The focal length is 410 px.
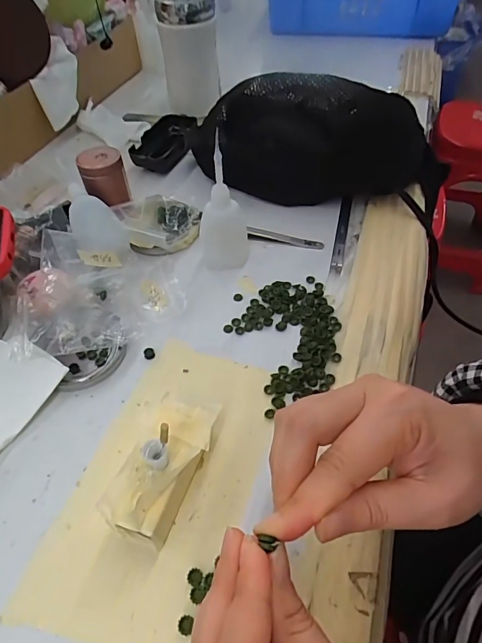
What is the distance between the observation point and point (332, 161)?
0.401m

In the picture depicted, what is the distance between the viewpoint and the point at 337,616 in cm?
22.3

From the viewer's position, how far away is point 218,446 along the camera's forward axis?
0.287 meters

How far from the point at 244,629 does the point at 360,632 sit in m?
0.118

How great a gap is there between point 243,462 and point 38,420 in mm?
153

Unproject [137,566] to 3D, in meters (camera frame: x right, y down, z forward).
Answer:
(-0.061, 0.144, 0.242)

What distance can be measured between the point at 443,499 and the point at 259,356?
0.178 meters

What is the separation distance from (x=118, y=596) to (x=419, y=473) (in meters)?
0.180

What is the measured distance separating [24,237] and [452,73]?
261.1 cm

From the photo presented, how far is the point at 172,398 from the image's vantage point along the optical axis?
0.275 meters

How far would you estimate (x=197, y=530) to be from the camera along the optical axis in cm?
25.3

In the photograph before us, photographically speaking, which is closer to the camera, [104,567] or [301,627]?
[301,627]

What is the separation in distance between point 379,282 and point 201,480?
0.230m

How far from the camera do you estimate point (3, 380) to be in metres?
0.308

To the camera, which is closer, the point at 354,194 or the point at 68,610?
the point at 68,610

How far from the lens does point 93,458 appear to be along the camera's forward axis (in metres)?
0.285

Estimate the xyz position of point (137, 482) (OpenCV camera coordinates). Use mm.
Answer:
(-61, 95, 242)

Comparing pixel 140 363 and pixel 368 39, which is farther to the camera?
pixel 368 39

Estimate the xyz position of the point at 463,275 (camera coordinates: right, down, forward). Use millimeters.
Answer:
(746, -154, 1375)

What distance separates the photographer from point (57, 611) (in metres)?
0.229

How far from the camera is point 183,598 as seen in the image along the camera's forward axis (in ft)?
0.751

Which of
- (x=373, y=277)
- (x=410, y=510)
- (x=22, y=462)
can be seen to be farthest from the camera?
(x=373, y=277)

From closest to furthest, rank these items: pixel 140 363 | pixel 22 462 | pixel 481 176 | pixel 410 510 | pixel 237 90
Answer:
pixel 410 510 < pixel 22 462 < pixel 140 363 < pixel 237 90 < pixel 481 176
